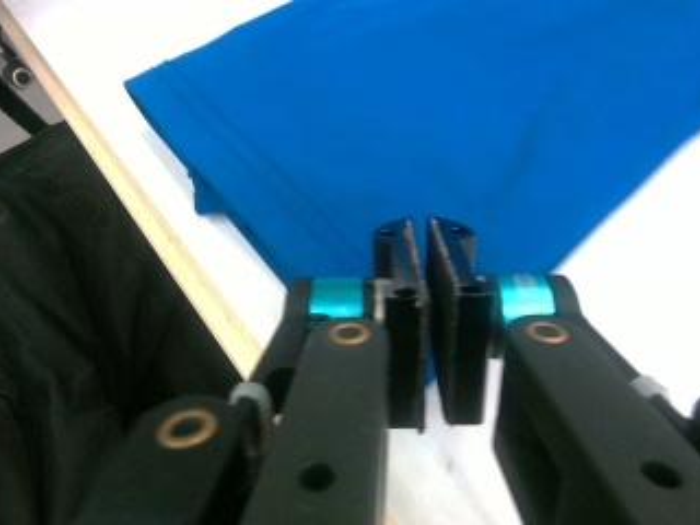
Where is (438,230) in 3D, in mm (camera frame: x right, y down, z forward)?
(20, -7, 107)

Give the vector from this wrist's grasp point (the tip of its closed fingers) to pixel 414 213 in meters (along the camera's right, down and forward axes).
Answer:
(0.010, -0.024, 0.060)

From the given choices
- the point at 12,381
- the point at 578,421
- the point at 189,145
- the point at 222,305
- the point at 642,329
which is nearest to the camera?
the point at 578,421

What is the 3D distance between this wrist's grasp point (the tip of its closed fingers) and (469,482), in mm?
54

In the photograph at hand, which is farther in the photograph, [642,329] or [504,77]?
[504,77]

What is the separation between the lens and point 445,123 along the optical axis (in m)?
0.188

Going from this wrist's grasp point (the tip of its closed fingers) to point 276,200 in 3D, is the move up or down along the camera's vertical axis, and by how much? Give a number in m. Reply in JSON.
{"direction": "up", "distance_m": 0.029}

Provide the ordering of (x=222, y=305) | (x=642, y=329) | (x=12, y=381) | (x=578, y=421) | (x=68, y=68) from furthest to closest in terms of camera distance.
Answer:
(x=12, y=381) → (x=68, y=68) → (x=222, y=305) → (x=642, y=329) → (x=578, y=421)

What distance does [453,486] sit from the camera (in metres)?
0.122

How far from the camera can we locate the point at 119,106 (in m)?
0.223

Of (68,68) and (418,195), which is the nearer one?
(418,195)

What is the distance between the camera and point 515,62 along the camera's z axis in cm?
19.6

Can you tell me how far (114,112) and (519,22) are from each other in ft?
0.608

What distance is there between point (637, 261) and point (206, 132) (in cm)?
16.3

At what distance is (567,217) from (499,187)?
0.086 ft

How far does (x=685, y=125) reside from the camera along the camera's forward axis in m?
0.168

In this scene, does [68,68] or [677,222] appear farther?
[68,68]

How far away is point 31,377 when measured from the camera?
0.971 ft

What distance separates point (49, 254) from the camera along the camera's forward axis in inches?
13.09

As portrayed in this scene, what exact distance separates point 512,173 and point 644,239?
50mm

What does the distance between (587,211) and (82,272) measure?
331mm

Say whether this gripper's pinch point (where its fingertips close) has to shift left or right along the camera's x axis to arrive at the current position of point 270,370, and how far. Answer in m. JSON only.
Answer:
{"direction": "left", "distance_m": 0.026}

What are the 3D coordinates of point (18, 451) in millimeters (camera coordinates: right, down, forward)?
(-181, 104, 268)

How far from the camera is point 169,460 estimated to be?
5.4 centimetres

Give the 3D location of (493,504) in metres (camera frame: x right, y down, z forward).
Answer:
(0.036, 0.061, 0.118)

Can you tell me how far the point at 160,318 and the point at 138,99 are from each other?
0.705ft

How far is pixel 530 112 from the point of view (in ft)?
0.607
